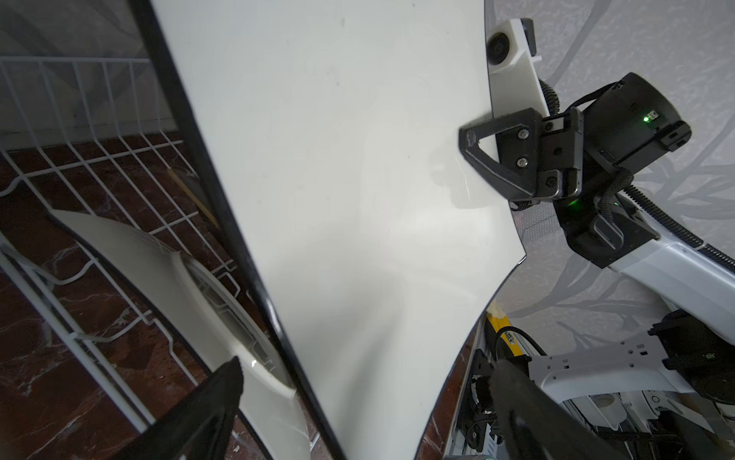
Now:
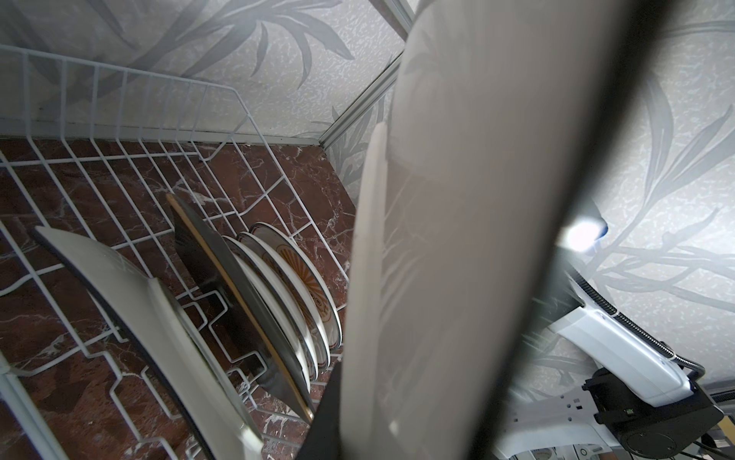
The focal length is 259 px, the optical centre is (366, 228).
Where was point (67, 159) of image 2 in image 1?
[103, 157]
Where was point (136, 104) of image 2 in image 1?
[151, 95]
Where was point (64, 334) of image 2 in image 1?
[128, 307]
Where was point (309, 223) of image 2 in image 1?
hidden
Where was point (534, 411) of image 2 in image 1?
[589, 358]
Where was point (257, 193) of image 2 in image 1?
hidden
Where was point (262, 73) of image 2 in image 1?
hidden
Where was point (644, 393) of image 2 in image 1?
[723, 331]
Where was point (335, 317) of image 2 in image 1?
hidden
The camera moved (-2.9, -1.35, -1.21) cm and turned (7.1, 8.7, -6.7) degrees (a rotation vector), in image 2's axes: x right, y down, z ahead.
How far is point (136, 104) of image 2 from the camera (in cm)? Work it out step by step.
Match in image 1: (151, 95)
Lens distortion: small, but non-square pixels can throw off triangulation
Depth by eye ≈ 38.6 cm
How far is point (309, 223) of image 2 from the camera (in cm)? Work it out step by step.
Match in image 1: hidden, so can't triangulate
Depth by eye ≈ 60.9 cm
